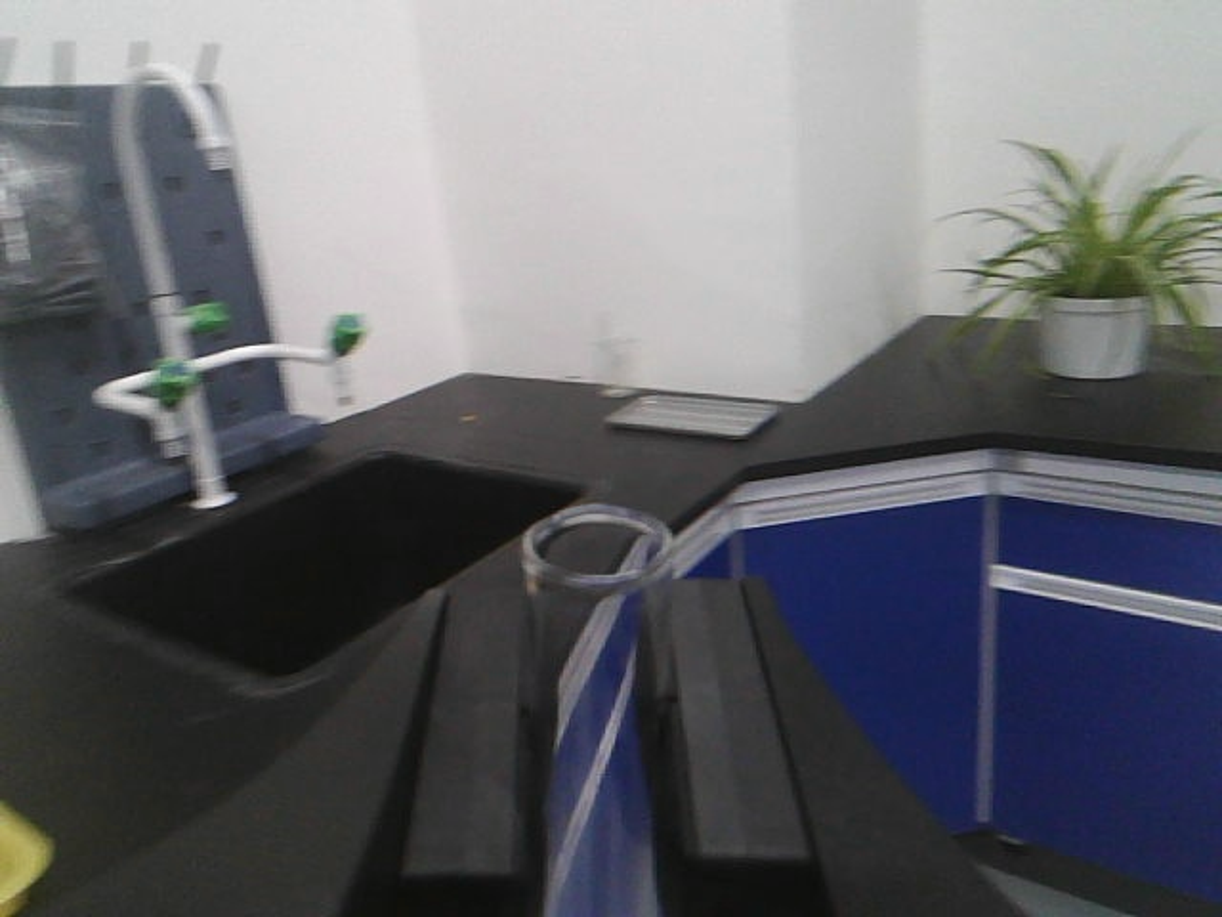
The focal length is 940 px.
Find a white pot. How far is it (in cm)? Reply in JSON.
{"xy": [1093, 339], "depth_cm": 144.6}
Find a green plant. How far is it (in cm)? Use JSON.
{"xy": [1075, 247], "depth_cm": 144.3}
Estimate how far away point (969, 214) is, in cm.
191.9
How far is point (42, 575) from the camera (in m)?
1.080
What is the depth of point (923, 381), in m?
1.534
